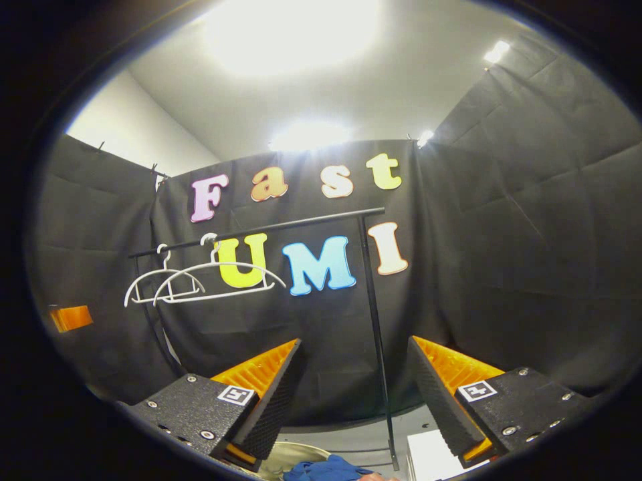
1. If I'm looking through this camera, how far away is the point at column 438, row 312? (in cm) Format: JSON
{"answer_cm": 95.7}
2. Checking: how far is the point at column 359, row 185 from the point at column 424, row 288? (in cm) Format: JSON
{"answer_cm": 75.9}
3. Compare the depth of the point at column 357, row 267 and the point at column 368, row 114; which is closer to the camera? Format: JSON
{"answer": "point at column 357, row 267"}
4. Can you tell me which is farther away, the point at column 173, row 261 or the point at column 243, row 110? Format: JSON
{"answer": "point at column 243, row 110"}
5. Between the point at column 424, row 288 and the point at column 359, row 185, what's closest to the camera? Format: JSON
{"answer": "point at column 424, row 288"}
